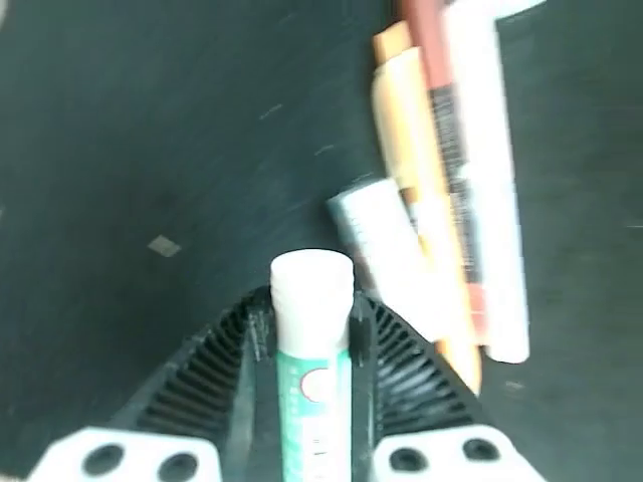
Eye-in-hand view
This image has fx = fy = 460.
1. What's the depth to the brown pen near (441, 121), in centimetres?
18.8 centimetres
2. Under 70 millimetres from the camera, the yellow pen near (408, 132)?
no
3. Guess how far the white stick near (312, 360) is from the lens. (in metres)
0.119 metres
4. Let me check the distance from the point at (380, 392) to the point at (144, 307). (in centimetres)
9.9 centimetres
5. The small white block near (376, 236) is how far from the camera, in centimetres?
17.1 centimetres
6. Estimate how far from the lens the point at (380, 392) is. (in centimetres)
9.4 centimetres
